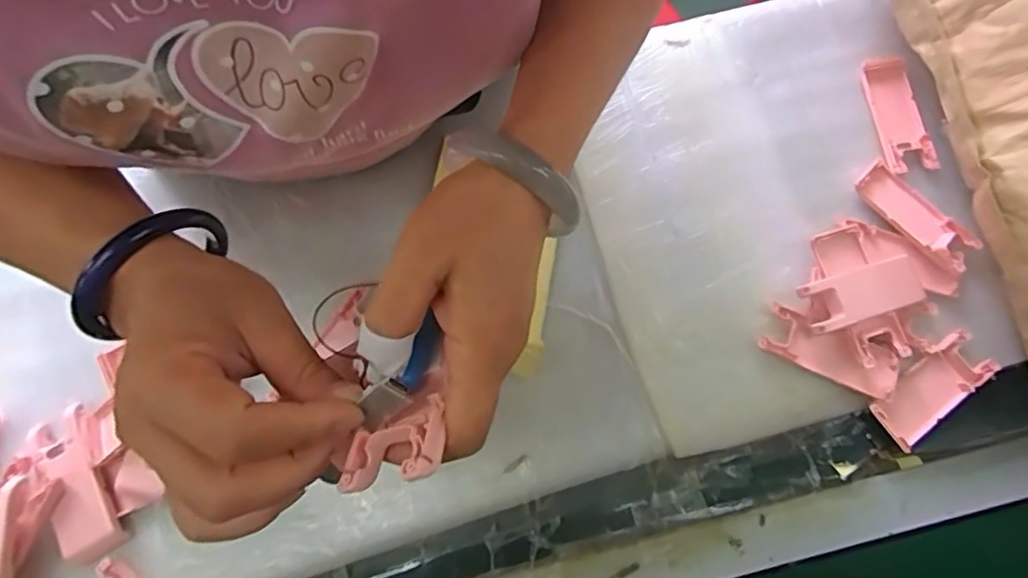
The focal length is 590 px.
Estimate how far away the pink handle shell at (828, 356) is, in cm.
45.0
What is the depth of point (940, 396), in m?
0.440
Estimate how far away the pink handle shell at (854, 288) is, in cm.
45.0
